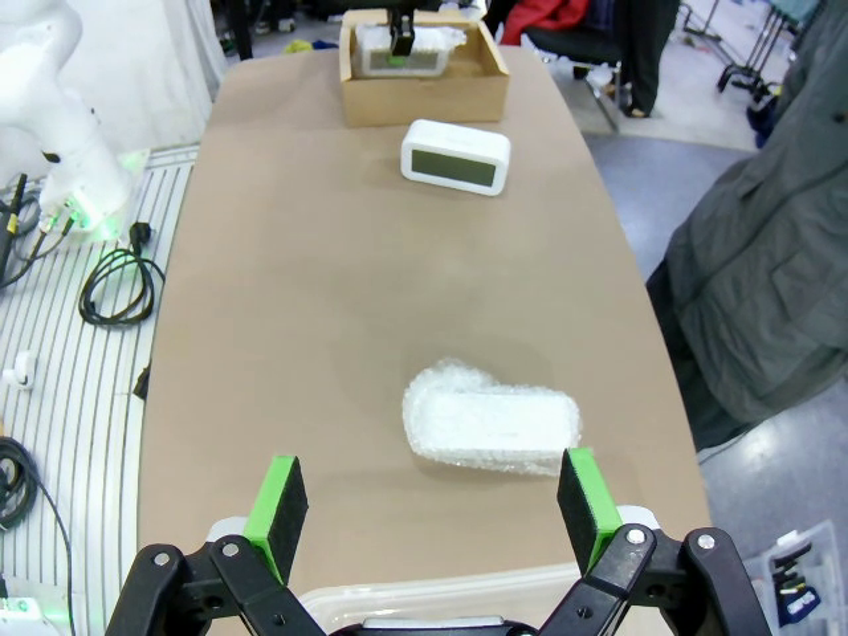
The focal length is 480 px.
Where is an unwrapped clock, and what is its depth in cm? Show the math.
Pixel: (455, 155)
Edges: (402, 146), (507, 167)
Size in pixels = √((507 - 402)² + (167 - 146)²) = 107 px
Actual size ≈ 13.5 cm
Distance = focal length × actual size / size in pixels = 480 × 13.5 / 107 = 60.6 cm
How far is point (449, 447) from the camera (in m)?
0.39
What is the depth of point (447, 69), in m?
0.77
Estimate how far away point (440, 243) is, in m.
0.58
